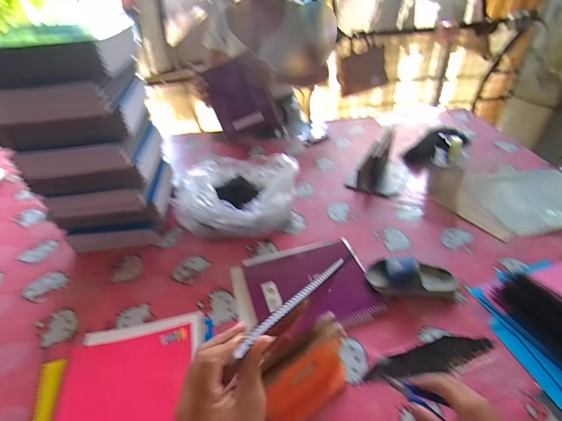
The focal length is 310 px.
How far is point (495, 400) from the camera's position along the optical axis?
1.580 feet

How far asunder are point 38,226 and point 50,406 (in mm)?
577

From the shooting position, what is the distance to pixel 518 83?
2092mm

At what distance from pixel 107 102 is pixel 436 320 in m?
0.73

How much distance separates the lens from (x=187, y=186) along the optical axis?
0.76 m

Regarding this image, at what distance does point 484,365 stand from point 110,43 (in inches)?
33.04

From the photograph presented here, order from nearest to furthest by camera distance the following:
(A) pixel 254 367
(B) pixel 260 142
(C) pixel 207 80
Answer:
(A) pixel 254 367, (C) pixel 207 80, (B) pixel 260 142

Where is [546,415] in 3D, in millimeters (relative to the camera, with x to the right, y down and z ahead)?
(393, 303, 462)

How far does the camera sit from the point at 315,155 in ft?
3.60

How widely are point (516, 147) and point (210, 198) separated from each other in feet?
3.46

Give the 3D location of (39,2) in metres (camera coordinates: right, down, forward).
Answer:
(-1.338, -1.152, 1.731)

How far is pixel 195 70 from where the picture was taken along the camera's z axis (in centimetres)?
109.4

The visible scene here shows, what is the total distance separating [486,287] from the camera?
635 millimetres

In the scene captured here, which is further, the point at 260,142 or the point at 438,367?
the point at 260,142

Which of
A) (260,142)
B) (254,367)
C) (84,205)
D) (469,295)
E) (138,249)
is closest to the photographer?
(254,367)

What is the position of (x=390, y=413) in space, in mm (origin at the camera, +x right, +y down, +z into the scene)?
(166, 308, 474)

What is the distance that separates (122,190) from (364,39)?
1.61m

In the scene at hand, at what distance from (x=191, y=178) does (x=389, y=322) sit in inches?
21.79

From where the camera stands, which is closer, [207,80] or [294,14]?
[207,80]

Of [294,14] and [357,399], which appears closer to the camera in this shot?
[357,399]

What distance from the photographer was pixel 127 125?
0.62 metres

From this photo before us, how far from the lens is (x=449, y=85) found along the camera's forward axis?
2.08 m

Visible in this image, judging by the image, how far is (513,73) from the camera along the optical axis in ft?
6.90
